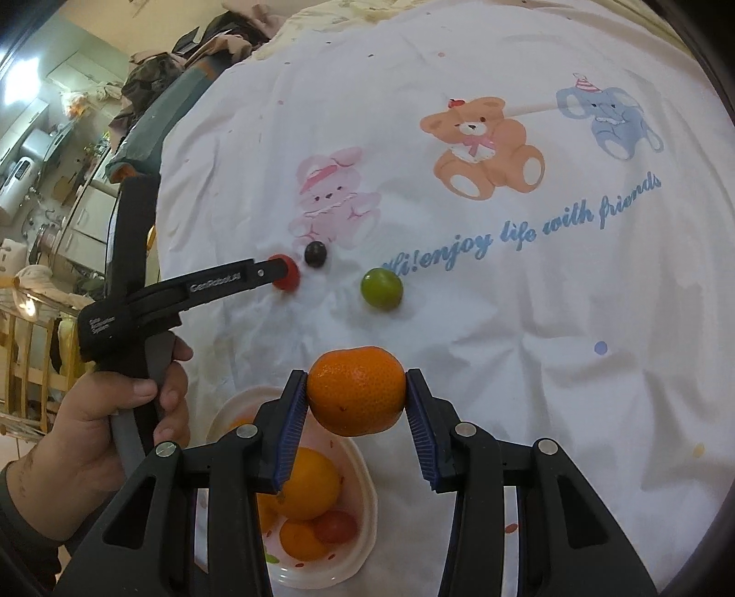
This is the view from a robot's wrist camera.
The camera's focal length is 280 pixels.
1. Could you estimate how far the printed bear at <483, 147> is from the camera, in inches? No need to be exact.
That's 8 inches.
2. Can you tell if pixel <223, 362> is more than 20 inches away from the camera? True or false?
false
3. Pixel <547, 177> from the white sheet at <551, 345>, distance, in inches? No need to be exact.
About 5 inches apart.
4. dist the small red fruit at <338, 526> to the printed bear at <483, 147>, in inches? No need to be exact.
Best guess: 13 inches.
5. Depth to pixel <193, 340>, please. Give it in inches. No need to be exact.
It's roughly 12 inches from the lens.
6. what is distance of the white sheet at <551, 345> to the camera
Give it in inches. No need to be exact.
It's 6 inches away.
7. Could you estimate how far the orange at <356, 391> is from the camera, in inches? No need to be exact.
It's about 4 inches away.
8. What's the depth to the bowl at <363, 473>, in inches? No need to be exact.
7 inches, roughly.
